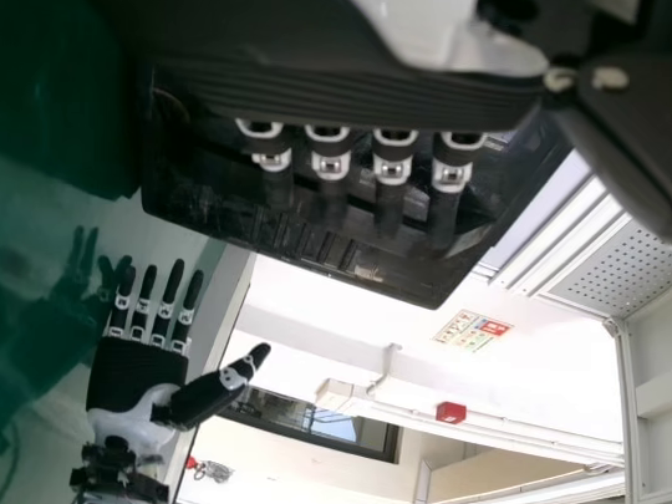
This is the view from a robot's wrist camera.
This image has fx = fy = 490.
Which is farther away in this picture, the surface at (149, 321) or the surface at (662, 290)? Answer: The surface at (662, 290)
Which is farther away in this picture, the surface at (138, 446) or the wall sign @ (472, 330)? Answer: The wall sign @ (472, 330)
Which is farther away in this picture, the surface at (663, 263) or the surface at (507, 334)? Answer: The surface at (507, 334)
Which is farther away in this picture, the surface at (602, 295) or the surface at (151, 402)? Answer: The surface at (602, 295)
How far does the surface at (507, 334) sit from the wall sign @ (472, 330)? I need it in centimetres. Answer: ~7.9 cm
